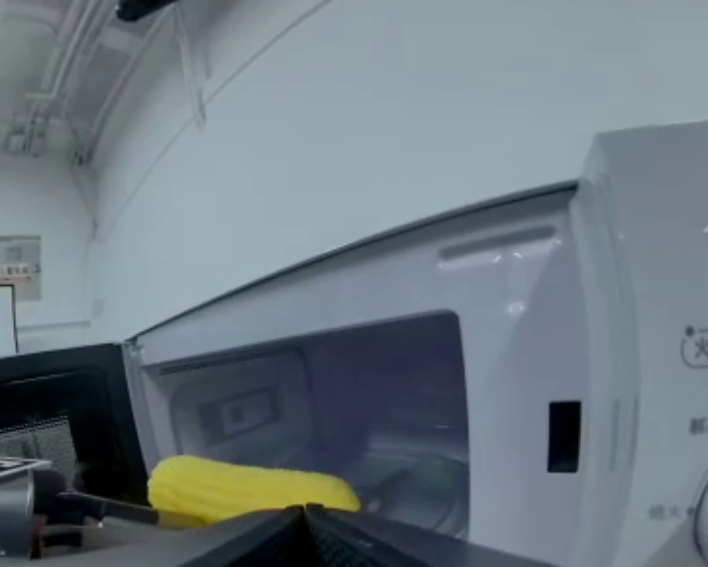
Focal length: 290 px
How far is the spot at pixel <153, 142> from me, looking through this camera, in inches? The spot at pixel <153, 142> sits about 53.8 inches away.
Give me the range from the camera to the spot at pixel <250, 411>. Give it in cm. I'd say 34.0 centimeters.
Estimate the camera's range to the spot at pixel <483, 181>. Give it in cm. Looks like 60.3 centimeters.
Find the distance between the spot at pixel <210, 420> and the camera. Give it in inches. 11.2 inches from the camera.
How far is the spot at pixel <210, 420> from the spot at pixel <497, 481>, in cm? approx 31.1 centimeters
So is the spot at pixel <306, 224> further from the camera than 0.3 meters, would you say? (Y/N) Y.
